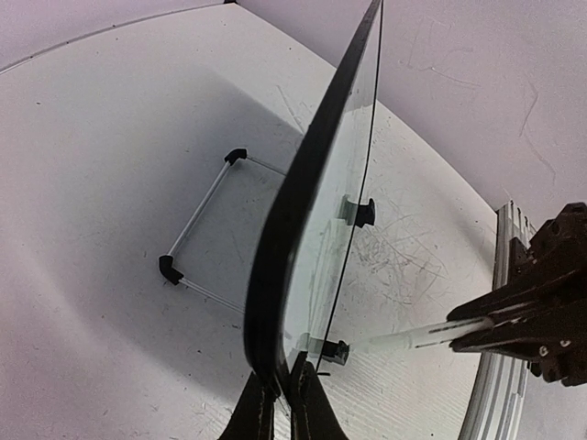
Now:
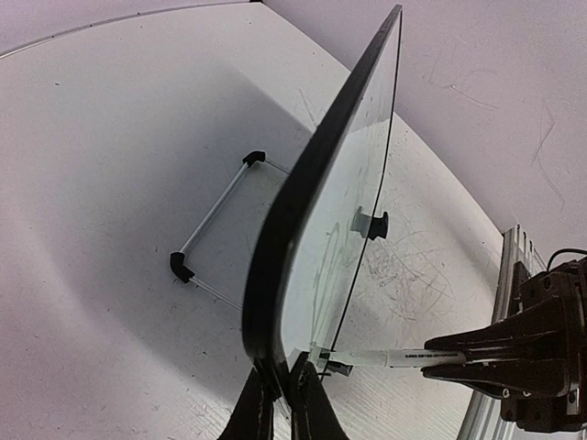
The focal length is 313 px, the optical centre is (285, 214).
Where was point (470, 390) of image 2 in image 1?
[474, 370]
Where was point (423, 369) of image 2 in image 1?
moved
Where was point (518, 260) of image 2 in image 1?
[514, 236]
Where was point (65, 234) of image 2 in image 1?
[56, 247]
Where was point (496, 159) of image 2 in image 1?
[483, 137]
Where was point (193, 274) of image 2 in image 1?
[182, 275]
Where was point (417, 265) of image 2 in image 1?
[409, 249]
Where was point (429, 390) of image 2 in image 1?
[431, 372]
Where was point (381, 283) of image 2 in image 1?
[372, 270]
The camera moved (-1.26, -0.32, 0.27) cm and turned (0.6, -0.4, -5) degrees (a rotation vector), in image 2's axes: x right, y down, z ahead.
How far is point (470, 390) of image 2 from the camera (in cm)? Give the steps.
In image 1: (474, 370)
Lens distortion: too large to triangulate
Depth by eye ≈ 30.2 cm
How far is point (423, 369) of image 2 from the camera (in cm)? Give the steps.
In image 1: it moved, so can't triangulate
Depth by eye ≈ 14.9 cm
